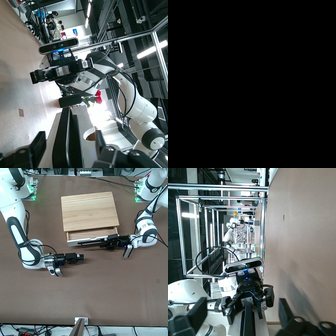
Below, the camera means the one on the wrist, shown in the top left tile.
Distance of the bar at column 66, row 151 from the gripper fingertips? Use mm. Roughly 20 mm
